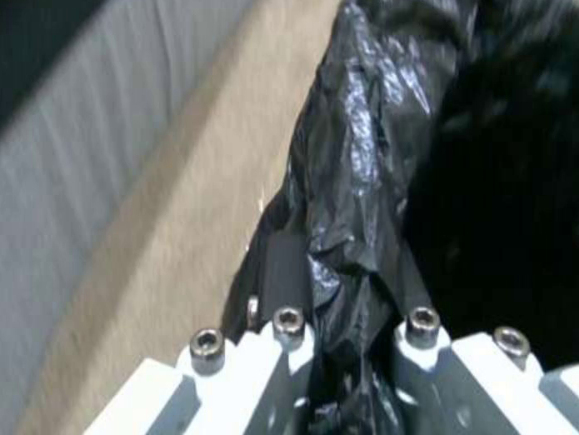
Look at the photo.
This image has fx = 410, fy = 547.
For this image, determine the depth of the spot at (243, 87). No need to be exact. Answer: ~62cm
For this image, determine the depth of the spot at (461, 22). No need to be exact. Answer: ~15cm
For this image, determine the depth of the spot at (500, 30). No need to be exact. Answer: ~16cm
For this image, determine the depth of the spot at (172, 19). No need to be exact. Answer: ~52cm
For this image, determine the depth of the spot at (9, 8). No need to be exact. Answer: ~31cm
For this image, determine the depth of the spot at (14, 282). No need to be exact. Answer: ~35cm
